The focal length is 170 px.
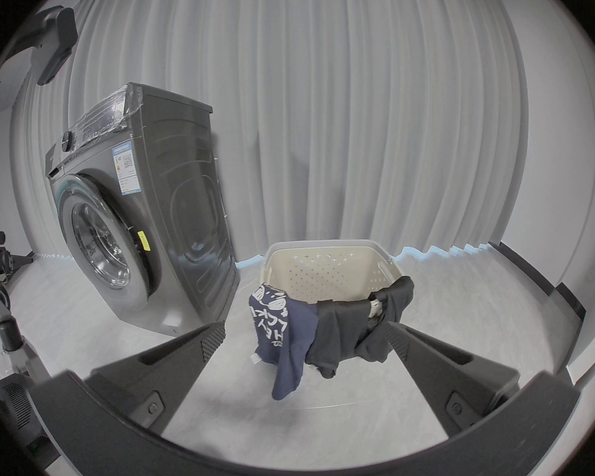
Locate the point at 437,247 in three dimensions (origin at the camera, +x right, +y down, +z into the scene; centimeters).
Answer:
(108.7, 7.8, 111.9)

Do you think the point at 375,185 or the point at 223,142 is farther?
the point at 375,185

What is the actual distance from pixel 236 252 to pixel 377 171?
900 millimetres

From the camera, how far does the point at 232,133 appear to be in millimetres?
729

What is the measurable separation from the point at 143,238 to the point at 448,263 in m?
1.584

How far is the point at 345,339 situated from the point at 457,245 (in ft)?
4.403

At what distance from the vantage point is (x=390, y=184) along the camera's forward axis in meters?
0.841

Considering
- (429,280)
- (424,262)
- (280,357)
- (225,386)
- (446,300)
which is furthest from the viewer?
(424,262)

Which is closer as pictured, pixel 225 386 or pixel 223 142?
pixel 225 386

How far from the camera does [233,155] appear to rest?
0.777 m

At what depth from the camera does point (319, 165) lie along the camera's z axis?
0.799m

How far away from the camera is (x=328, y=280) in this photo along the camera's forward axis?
0.667 m

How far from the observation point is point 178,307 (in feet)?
1.533

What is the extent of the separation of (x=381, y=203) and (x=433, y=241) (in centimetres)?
55.1

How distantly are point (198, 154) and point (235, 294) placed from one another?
2.163 ft

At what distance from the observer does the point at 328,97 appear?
2.176ft

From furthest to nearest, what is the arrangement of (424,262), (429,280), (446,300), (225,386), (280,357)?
(424,262) → (429,280) → (446,300) → (225,386) → (280,357)

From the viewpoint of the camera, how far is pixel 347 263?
625mm

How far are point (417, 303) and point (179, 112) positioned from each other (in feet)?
3.965

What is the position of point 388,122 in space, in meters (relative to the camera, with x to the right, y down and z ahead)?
(0.432, -0.548, 0.670)

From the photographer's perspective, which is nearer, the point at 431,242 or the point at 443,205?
the point at 443,205

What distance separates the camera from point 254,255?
108.8cm

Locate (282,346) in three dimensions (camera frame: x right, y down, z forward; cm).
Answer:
(-3.5, 25.6, 37.0)
